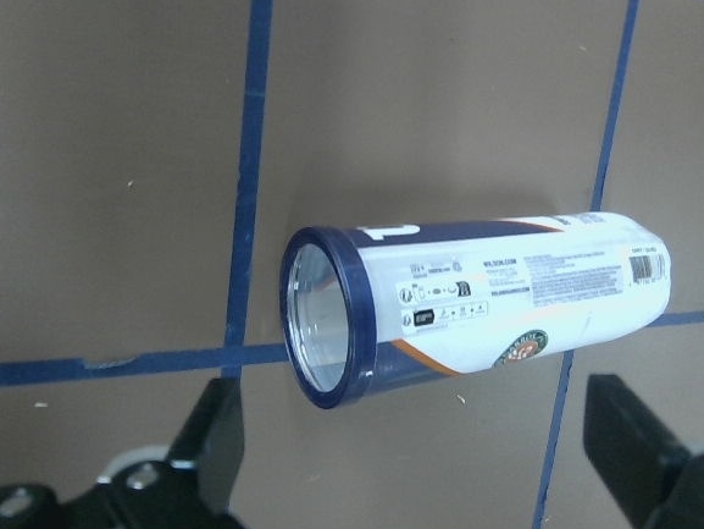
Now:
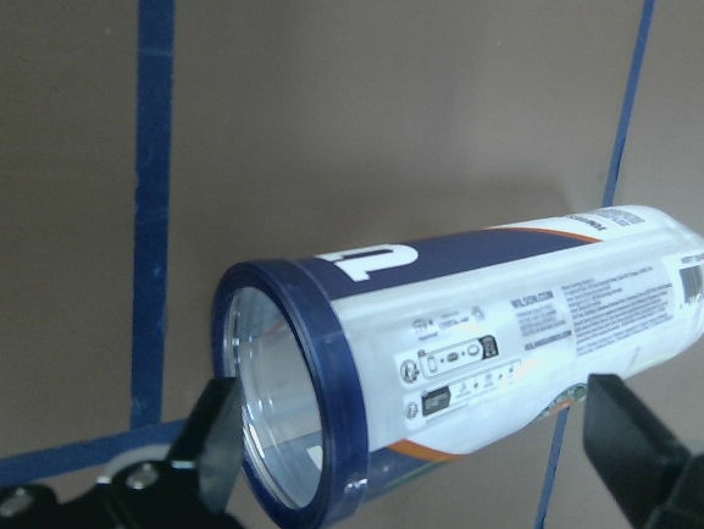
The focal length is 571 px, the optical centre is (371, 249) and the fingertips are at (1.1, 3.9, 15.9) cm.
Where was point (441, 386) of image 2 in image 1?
[428, 308]
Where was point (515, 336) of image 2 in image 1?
[484, 285]
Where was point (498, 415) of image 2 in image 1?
[471, 339]
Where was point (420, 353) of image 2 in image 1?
[413, 285]
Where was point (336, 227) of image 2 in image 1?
[371, 215]
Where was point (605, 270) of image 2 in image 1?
[562, 250]
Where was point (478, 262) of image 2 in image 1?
[461, 236]
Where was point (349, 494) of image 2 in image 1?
[361, 379]
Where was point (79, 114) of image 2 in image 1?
[207, 132]
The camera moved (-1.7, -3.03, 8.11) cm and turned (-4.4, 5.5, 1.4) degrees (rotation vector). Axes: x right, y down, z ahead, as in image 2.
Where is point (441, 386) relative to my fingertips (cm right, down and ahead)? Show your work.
Match in image 1: (428, 308)
Lens distortion: small
With the camera's turn undone = (428, 308) rotated by (4.4, -5.5, -1.4) degrees = (374, 263)
Shift in y = 263 - 386 = -123 px
Pixels from centre = 263 - 249 = 14 px
Depth = (focal length · move down - pixels from centre · move ahead) / shift = (571 · (-3.03) - 14 · 8.11) / (-123) = (-1730.13 - 113.54) / (-123) = -1843.67 / (-123) = 15.0 cm
Right of the camera = (x - centre x) · depth / focal length = (441 - 371) · 15.0 / 571 = 1.8 cm
Down from the camera = (y - centre y) · depth / focal length = (386 - 249) · 15.0 / 571 = 3.6 cm
From the fingertips = (right, down, depth) - fingertips = (1.8, 3.6, 15.0) - (1.1, 3.9, 15.9) = (0.7, -0.3, -0.9) cm
Would the fingertips close on that exact spot? yes
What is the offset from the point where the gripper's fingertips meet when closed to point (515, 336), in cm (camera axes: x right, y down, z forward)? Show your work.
Match in image 1: (484, 285)
Lens distortion: small
With the camera's turn undone = (484, 285) rotated by (4.4, -5.5, -1.4) degrees = (428, 239)
Shift in y = 239 - 336 = -97 px
Pixels from centre = 239 - 249 = -10 px
Depth = (focal length · move down - pixels from centre · move ahead) / shift = (571 · (-3.03) - (-10) · 8.11) / (-97) = (-1730.13 - (-81.1)) / (-97) = -1649.03 / (-97) = 17.0 cm
Right of the camera = (x - centre x) · depth / focal length = (515 - 371) · 17.0 / 571 = 4.3 cm
Down from the camera = (y - centre y) · depth / focal length = (336 - 249) · 17.0 / 571 = 2.6 cm
From the fingertips = (right, down, depth) - fingertips = (4.3, 2.6, 17.0) - (1.1, 3.9, 15.9) = (3.2, -1.3, 1.1) cm
Would the fingertips close on that exact spot? maybe
